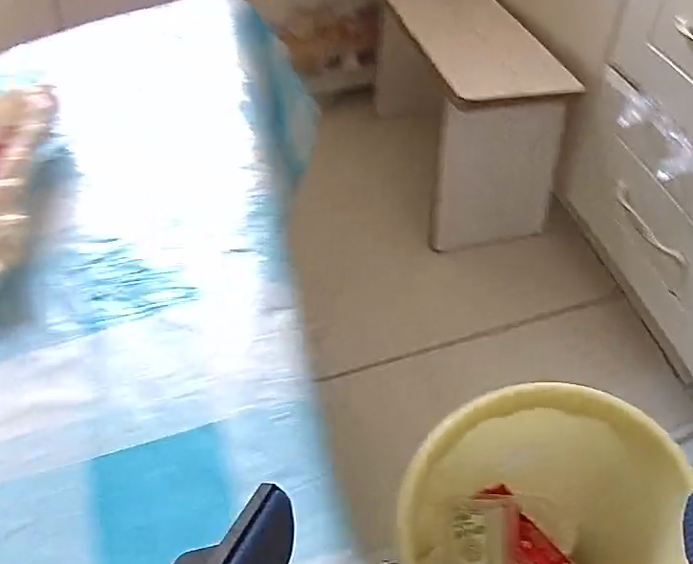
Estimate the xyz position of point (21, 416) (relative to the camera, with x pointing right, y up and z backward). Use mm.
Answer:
(-134, -48, -206)

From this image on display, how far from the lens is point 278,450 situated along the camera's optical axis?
190mm

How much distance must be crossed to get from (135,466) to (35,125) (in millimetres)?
192

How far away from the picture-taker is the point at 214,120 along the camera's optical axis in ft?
1.057

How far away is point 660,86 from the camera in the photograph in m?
0.545

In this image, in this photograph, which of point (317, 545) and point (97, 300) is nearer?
point (317, 545)

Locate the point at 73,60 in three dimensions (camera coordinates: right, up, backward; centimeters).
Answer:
(-21.7, 16.8, -39.4)

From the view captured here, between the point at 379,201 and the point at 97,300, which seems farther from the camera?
the point at 379,201

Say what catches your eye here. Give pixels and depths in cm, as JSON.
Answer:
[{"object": "red packet", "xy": [550, 559], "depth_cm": 47.0}, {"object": "yellow bin", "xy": [640, 468], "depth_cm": 38.2}, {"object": "checked table", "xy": [10, 432], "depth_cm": 20.1}, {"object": "white stool", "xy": [478, 96], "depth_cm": 64.5}]

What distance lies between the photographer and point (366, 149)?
0.989 meters

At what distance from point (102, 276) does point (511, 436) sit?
12.36 inches

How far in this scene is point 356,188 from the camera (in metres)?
0.923

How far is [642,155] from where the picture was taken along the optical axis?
1.948ft

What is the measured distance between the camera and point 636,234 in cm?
63.9

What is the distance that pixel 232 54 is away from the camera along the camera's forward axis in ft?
1.227

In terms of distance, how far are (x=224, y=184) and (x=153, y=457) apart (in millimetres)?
141

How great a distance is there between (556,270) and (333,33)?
566mm

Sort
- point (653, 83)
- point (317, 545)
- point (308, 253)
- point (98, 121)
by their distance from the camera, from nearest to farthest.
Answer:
point (317, 545) < point (98, 121) < point (653, 83) < point (308, 253)
